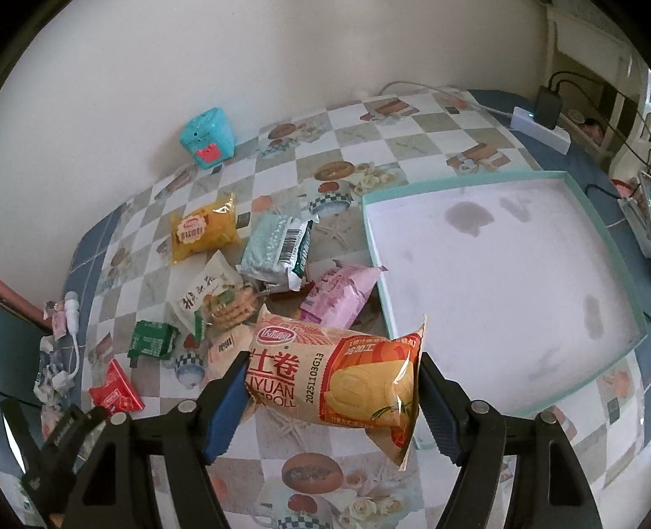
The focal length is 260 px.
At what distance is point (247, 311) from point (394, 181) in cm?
22.4

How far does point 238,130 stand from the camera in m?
0.449

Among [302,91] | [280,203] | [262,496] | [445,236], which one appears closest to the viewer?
[262,496]

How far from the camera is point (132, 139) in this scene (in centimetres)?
39.1

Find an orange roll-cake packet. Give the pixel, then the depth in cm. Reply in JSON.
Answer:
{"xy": [339, 380], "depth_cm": 8.9}

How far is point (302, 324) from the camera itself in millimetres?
116

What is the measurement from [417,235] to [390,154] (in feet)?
0.471

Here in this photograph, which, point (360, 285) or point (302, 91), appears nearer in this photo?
point (360, 285)

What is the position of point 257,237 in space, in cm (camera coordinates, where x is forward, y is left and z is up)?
(23.1, 6.2, 2.5)

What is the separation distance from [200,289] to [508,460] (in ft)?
1.133

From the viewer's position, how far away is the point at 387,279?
232 millimetres

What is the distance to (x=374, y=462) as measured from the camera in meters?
0.157

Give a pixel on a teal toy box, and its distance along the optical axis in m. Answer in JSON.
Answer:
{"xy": [207, 137], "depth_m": 0.368}

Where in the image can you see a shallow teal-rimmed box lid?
(607, 240)

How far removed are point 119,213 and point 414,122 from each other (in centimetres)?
67.0

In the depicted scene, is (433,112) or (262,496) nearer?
(262,496)

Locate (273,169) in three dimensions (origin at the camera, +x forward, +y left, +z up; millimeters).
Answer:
(367, 78, 145)

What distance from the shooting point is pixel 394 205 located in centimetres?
26.5

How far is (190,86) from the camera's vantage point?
34.6cm

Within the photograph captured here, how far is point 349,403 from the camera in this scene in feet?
0.280
